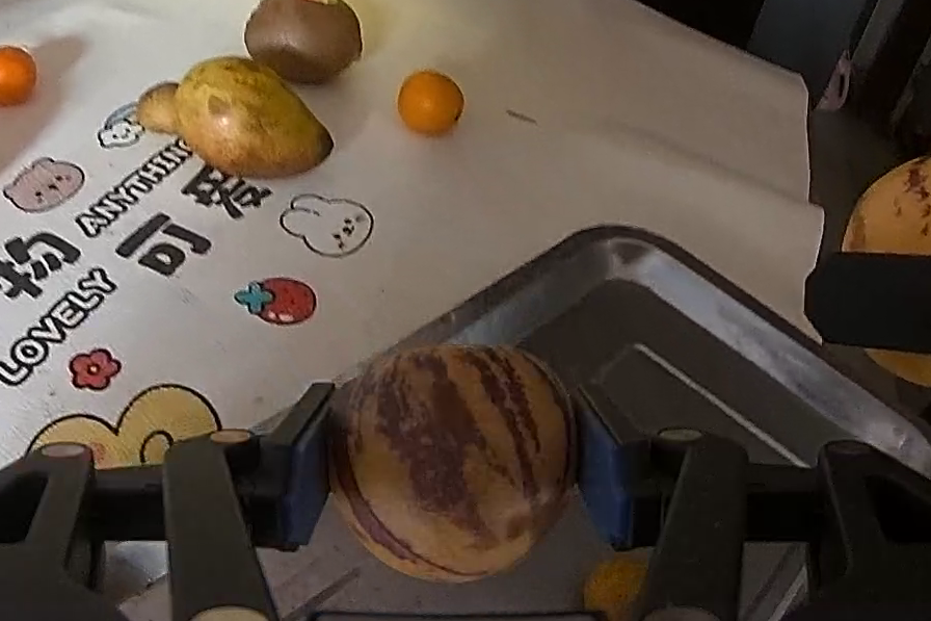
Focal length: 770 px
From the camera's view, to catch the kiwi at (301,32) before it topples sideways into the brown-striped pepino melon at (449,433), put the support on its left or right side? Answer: right
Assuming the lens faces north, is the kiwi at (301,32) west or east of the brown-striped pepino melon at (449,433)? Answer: west
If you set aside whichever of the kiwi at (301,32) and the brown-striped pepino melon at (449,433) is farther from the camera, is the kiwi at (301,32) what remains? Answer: no
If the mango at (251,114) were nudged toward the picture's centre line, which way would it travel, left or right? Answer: right
